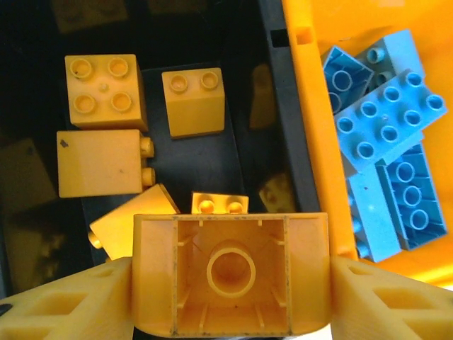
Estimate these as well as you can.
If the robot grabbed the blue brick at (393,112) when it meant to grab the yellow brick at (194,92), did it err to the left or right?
right
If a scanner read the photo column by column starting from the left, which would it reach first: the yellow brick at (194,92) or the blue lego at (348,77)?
the yellow brick
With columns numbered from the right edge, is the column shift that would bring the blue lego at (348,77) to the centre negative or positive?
positive
